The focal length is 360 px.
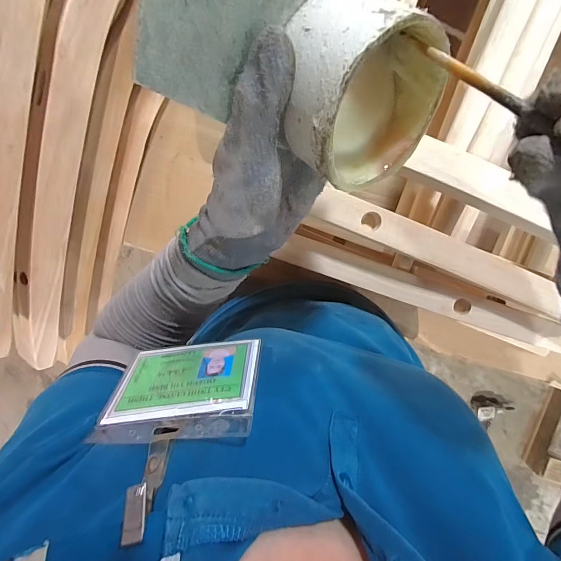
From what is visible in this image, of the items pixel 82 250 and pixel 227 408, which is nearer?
pixel 227 408

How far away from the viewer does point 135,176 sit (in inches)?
24.09

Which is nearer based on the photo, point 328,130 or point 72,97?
point 328,130

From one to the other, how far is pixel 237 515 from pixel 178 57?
20.5 centimetres

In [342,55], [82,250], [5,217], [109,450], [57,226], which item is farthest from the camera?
[82,250]

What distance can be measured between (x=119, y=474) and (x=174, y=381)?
64 mm

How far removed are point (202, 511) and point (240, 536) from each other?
0.85 inches

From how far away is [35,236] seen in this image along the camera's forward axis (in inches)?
17.74

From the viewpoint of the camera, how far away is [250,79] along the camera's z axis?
156mm

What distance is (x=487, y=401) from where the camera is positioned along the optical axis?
1.334 meters

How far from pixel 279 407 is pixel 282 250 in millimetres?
186

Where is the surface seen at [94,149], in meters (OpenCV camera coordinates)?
(-0.257, -0.181, 0.492)

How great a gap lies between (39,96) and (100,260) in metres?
0.286

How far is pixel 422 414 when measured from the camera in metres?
0.239

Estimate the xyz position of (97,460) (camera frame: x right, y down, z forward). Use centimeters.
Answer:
(-10.0, 9.9, 19.5)

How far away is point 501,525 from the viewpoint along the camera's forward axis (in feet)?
0.631

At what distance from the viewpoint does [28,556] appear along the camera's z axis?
0.148 m

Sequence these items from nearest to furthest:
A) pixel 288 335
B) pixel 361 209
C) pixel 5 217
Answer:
pixel 288 335 → pixel 361 209 → pixel 5 217

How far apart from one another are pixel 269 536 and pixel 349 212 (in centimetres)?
25.6

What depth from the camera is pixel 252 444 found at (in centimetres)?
21.4

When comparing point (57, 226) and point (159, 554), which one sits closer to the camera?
point (159, 554)

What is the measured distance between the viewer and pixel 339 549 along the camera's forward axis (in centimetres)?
19.4

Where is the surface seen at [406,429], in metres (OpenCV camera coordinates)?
(0.082, 0.097, 0.232)
